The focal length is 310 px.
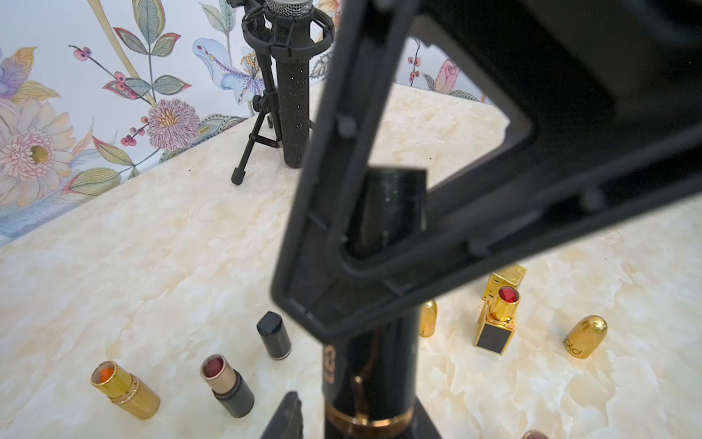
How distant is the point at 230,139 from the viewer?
552mm

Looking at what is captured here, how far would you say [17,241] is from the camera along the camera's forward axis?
1.289ft

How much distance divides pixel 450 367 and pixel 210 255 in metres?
0.28

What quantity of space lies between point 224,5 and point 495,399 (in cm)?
64.7

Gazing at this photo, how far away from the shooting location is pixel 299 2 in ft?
1.02

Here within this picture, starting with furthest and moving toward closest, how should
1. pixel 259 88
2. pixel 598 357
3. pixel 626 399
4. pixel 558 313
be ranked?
pixel 259 88
pixel 558 313
pixel 598 357
pixel 626 399

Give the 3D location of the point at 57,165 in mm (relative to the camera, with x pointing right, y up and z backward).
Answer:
(-411, 69, -439)

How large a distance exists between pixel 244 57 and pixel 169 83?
15.2cm

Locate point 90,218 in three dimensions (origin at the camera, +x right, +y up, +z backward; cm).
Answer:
(-34.9, 0.0, -41.7)

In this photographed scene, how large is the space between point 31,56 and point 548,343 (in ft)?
2.09

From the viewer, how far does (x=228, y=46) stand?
0.57 metres

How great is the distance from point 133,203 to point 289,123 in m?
0.24

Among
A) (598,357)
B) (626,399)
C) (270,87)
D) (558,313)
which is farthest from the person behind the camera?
(270,87)

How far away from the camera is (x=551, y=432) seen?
214 mm

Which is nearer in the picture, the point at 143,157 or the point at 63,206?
the point at 63,206

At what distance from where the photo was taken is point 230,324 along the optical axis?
0.955 feet

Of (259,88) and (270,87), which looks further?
(259,88)

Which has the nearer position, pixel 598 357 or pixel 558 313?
pixel 598 357

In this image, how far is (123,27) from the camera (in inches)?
17.57

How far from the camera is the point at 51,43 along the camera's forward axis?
0.40m

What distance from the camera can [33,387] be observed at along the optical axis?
0.848 ft

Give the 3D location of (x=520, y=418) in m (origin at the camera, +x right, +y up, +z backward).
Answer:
(0.123, -0.136, -0.221)

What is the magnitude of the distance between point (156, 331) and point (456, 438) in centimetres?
27.2
